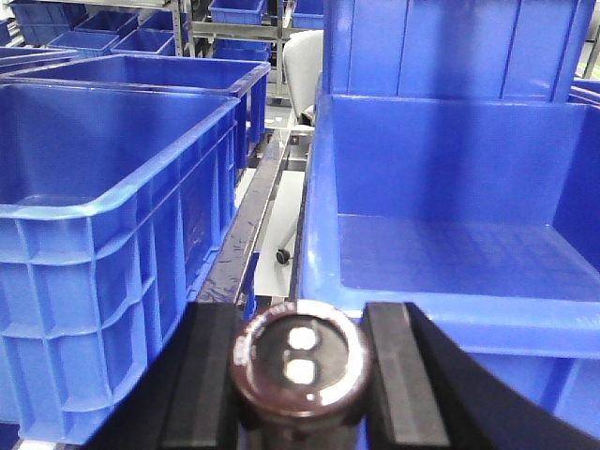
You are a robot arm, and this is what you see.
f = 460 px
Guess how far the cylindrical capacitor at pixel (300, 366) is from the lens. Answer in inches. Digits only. 3.5
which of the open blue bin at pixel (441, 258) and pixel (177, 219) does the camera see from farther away open blue bin at pixel (441, 258)
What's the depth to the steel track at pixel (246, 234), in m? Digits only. 0.554
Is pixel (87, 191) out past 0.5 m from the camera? yes
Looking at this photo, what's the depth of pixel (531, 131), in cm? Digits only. 58.5
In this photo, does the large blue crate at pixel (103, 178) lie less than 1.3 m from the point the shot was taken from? yes
